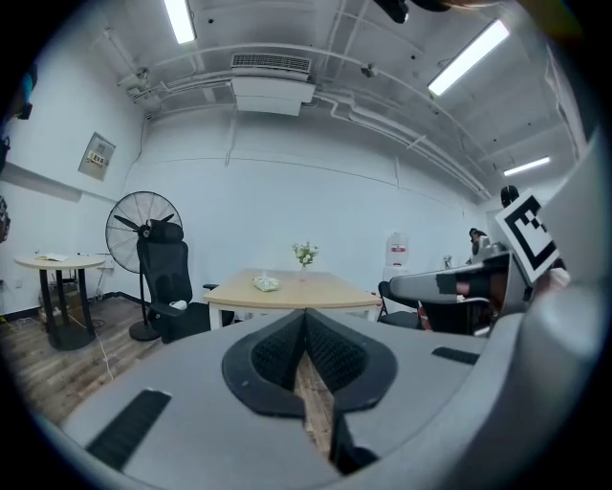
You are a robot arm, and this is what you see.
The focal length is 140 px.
**What distance separates the small pack at (267, 283) from the camera? (in meters) Just the number.**
0.84

**How much distance separates the camera from the spot at (430, 236)? (in meters) Just the number.**
2.19

**Looking at this photo, is the spot at (295, 297) farther from the camera than the spot at (187, 180)? True or false?**
false

**At what distance from the camera does the spot at (288, 189) appear? (in meters) Just the number.**
1.73

**Distance of the spot at (378, 256) from the lens? (in meters) Just the number.**
1.92

